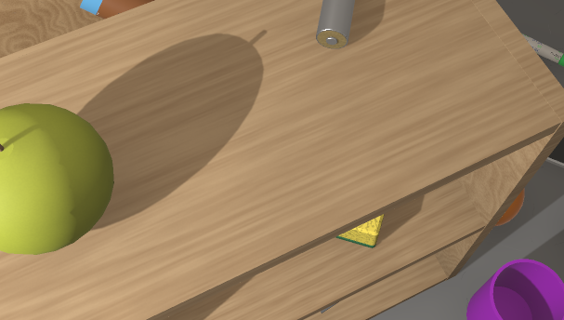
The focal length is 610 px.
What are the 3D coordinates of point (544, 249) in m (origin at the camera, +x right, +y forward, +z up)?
(0.287, 0.656, -0.099)

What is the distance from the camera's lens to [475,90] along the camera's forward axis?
1.075ft

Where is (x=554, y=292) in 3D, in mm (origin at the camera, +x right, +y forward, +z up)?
(253, 557, -123)

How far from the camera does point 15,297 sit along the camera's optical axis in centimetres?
30.0

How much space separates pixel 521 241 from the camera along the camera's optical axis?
661 millimetres

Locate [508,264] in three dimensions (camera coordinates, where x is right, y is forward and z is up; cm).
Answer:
(20.7, 54.9, -9.6)

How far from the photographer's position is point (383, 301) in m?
0.634

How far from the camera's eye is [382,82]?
33.4cm

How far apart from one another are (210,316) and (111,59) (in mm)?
212

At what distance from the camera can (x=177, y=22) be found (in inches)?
14.17

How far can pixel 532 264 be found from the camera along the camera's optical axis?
55.1cm

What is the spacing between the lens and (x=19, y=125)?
266mm

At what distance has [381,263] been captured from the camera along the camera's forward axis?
47.2 cm
